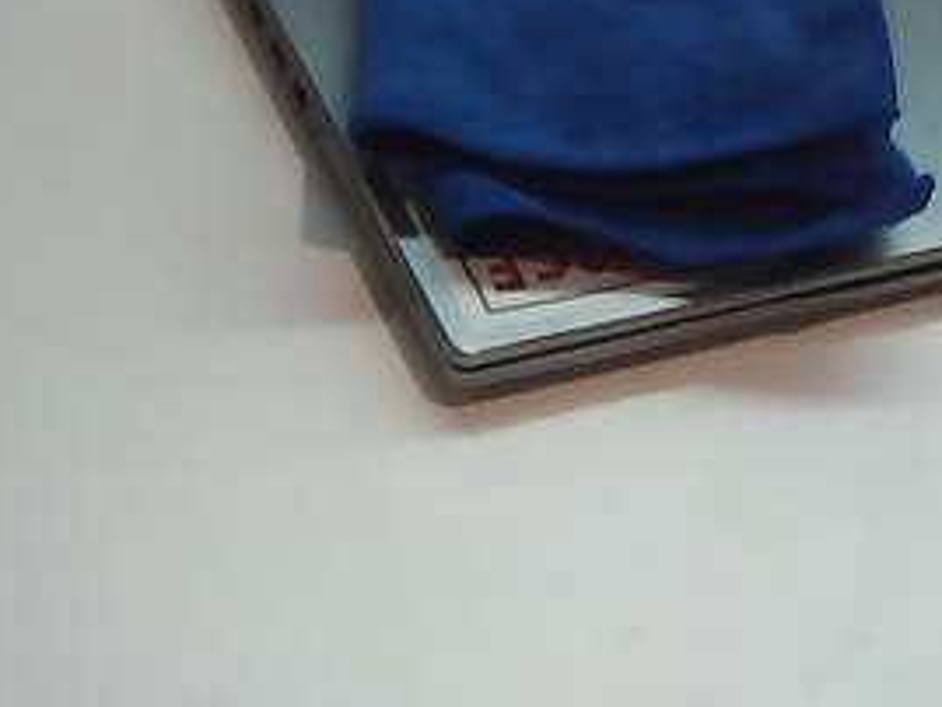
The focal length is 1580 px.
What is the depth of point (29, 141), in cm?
45.3
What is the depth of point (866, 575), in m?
0.377
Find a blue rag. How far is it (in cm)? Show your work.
Location: (646, 71)
Opposite edges: (360, 45), (895, 88)
Apparent span = √((895 - 360)² + (88 - 45)²) = 537 px
Physical span ≈ 14.1 cm
Distance from the camera = focal length × physical span / apparent span = 1580 × 14.1 / 537 = 41.5 cm
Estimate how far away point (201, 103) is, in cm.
47.5
